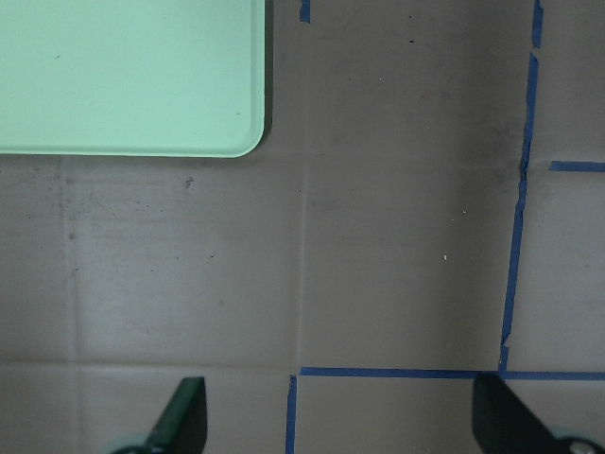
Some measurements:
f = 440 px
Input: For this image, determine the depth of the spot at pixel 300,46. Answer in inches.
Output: Estimated at 17.5 in.
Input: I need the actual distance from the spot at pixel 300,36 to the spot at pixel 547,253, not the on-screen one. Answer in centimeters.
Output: Close to 35.5 cm.
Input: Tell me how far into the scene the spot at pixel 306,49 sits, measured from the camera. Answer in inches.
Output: Somewhere near 17.5 in.
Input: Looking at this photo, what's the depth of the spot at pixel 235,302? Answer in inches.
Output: The spot at pixel 235,302 sits about 19.0 in away.
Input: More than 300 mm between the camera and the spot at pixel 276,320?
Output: Yes.
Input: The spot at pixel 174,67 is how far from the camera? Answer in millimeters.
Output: Depth: 443 mm.
